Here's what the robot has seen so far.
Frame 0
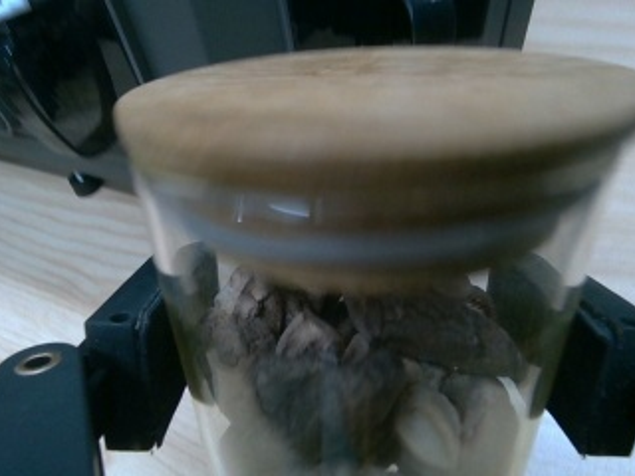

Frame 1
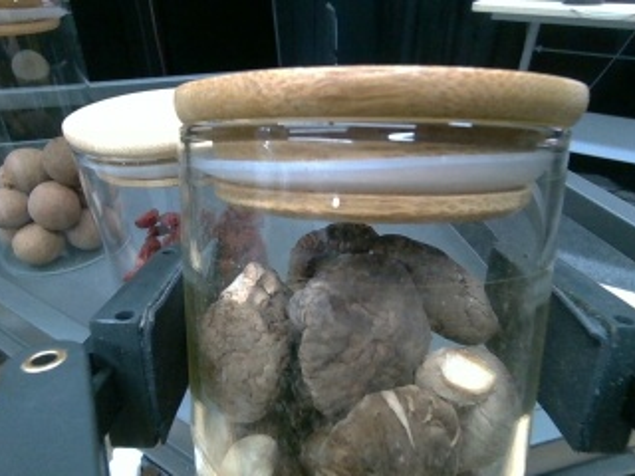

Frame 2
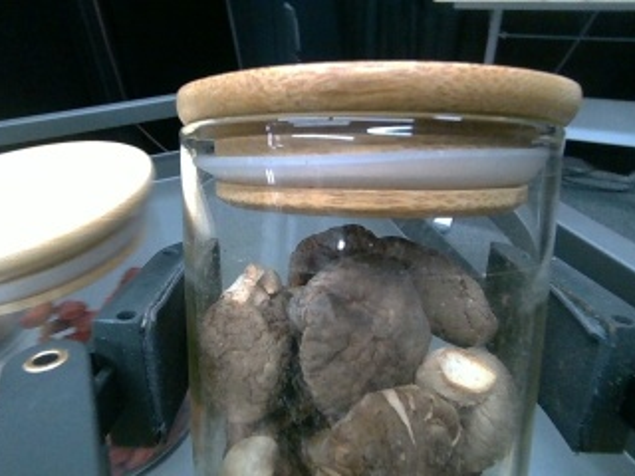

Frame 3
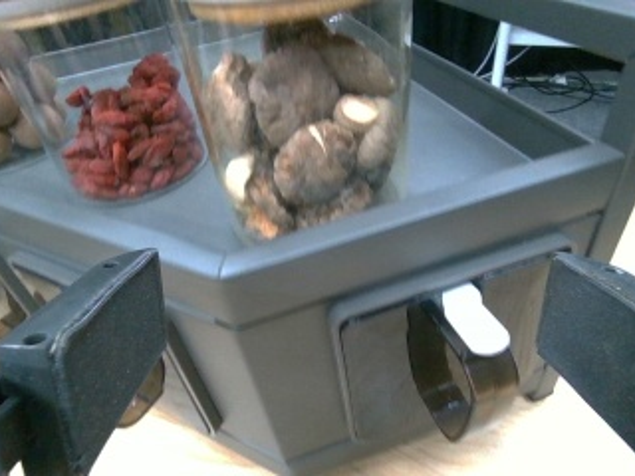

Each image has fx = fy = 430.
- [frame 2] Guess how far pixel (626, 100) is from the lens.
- 152 cm
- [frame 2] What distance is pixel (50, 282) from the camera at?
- 9 cm
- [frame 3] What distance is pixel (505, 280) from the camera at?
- 14 cm
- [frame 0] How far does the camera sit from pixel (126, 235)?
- 23 cm
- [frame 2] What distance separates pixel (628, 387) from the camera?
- 7 cm
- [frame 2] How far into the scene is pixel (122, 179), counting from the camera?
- 11 cm
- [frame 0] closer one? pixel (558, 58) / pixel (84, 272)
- pixel (84, 272)
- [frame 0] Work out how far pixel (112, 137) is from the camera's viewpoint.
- 19 cm
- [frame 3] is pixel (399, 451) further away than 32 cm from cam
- no
